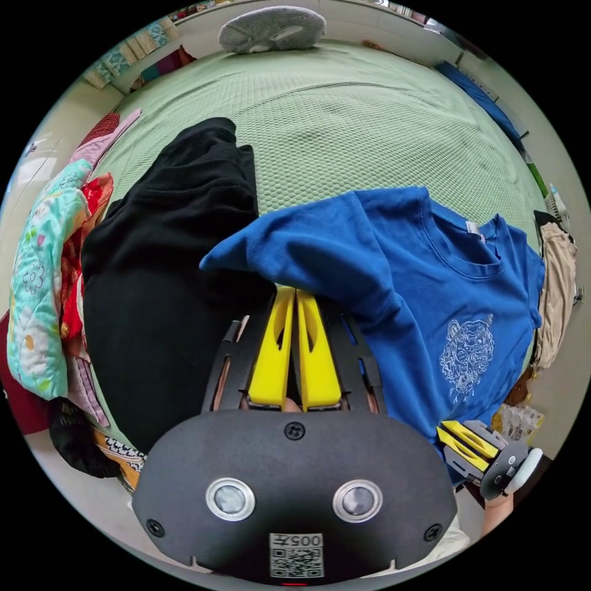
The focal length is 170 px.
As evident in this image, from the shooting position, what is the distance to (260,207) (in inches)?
6.36

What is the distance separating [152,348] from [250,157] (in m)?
0.211

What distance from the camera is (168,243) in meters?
0.096

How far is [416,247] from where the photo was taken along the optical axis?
0.157m

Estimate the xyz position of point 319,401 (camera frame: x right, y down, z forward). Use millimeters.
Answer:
(8, 41, 62)

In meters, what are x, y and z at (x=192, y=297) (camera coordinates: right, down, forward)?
(-0.078, -0.001, 0.112)

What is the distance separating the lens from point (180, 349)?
114mm

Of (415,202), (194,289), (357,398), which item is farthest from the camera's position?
(415,202)

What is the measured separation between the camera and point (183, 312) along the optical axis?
0.371 feet

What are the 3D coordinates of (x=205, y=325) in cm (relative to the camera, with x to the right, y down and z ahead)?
(-7.0, 2.1, 11.7)

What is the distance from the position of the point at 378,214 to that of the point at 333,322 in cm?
13.1

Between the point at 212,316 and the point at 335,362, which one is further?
the point at 212,316

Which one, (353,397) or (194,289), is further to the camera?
(194,289)

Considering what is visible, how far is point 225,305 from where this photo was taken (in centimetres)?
11.6

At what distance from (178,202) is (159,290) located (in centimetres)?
6.8

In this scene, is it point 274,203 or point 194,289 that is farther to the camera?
point 274,203

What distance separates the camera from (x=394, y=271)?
15.5 cm

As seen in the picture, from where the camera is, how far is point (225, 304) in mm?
116

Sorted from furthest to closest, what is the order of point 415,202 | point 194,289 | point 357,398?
1. point 415,202
2. point 194,289
3. point 357,398

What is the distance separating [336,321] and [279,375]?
4.5cm

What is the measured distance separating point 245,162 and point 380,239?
159 millimetres

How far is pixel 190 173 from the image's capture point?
92 millimetres
